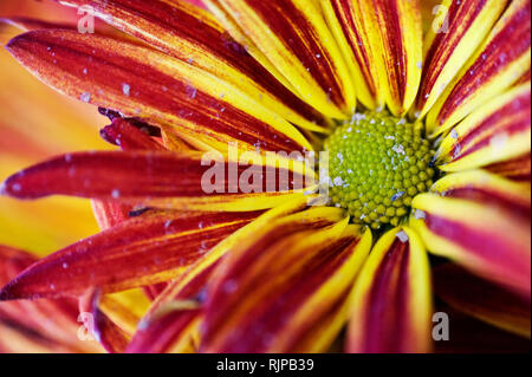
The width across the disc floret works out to thirteen millimetres.
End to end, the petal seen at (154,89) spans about thirty-three millimetres.
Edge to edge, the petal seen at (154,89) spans seven millimetres.
